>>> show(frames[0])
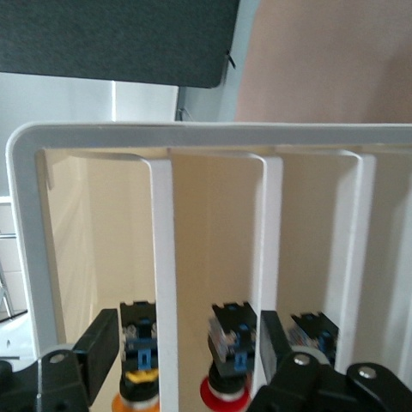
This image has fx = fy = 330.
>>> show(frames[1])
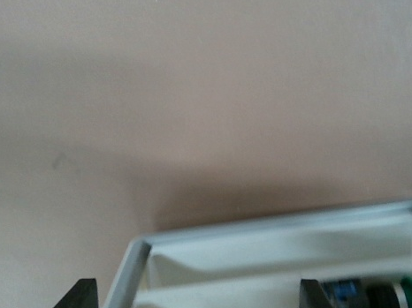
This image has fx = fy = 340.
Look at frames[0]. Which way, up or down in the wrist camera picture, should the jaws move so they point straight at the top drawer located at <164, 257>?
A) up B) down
A) up
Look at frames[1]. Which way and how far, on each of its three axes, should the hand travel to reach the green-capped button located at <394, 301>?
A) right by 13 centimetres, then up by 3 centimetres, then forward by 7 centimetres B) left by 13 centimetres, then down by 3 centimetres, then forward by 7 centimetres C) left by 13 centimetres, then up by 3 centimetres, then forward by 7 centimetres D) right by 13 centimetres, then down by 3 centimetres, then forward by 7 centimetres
D) right by 13 centimetres, then down by 3 centimetres, then forward by 7 centimetres
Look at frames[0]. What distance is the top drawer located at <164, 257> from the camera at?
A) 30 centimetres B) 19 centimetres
B) 19 centimetres
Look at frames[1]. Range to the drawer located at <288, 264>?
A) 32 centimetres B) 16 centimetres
A) 32 centimetres
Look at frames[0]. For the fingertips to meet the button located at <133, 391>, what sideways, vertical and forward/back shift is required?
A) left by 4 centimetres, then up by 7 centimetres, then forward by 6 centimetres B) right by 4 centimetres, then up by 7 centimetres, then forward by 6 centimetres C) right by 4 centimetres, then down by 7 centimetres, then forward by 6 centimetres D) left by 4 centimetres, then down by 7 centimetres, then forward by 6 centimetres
D) left by 4 centimetres, then down by 7 centimetres, then forward by 6 centimetres
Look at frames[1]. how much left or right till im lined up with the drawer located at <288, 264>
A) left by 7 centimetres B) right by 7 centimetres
B) right by 7 centimetres
